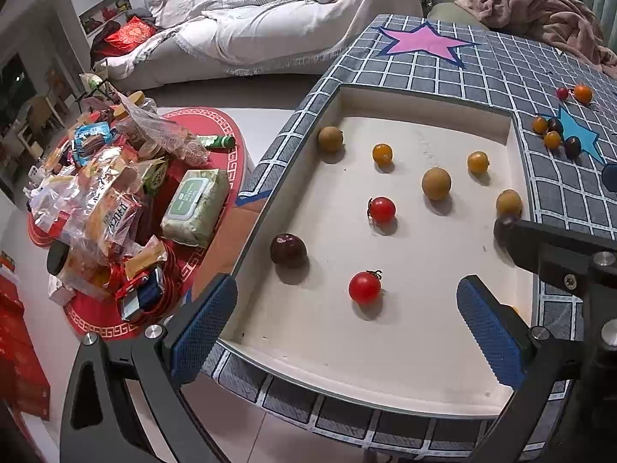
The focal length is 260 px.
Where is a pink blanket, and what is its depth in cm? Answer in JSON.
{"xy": [519, 4], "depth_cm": 59.1}
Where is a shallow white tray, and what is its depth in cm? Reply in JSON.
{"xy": [405, 352], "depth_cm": 15.6}
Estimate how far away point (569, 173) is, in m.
0.228
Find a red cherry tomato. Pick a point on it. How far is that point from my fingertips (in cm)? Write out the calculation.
Where the fingertips would meet: pixel (345, 268), depth ≈ 13.1 cm
Red cherry tomato: pixel (365, 284), depth ≈ 16.9 cm
Ahead = object depth - fingertip depth = 16.9 - 13.1 = 3.8 cm
Right of the fingertips ≈ 1.3 cm
Down from the fingertips ≈ 2.2 cm
Straight-line distance = √(ahead² + right² + down²) = √(3.8² + 1.3² + 2.2²) = 4.6 cm
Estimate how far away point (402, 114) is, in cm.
28.9
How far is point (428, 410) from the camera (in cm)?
11.6
